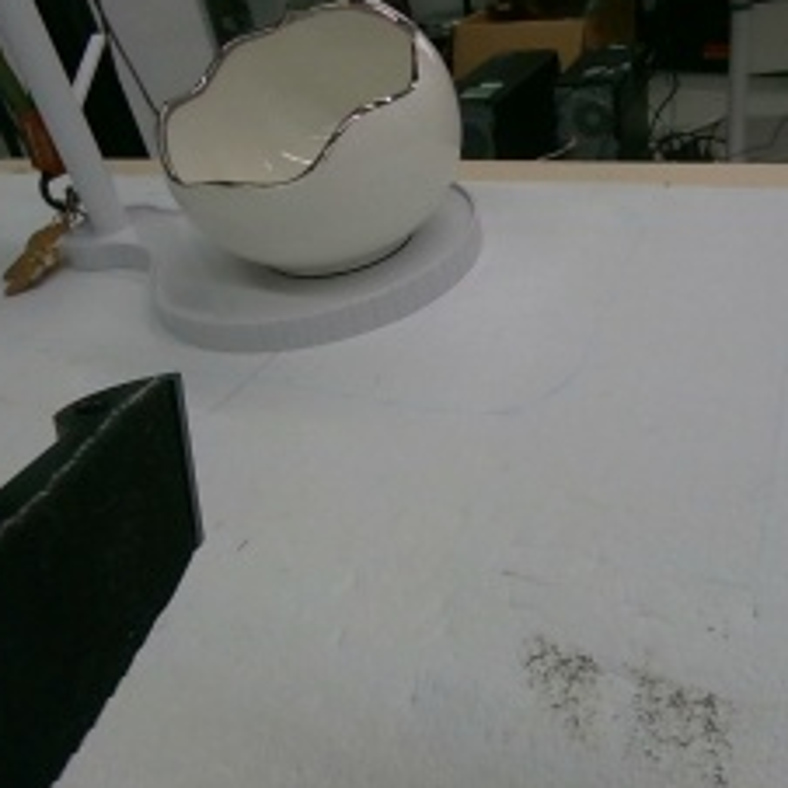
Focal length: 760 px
(1) Would the white egg-shaped bowl located at x=336, y=190 make it through a 53 mm-wide passage?
Solution: Nope
(2) How much distance separates the camera from the white egg-shaped bowl located at x=336, y=190? Reply in plain English.
Solution: The camera is 298 mm from the white egg-shaped bowl located at x=336, y=190.
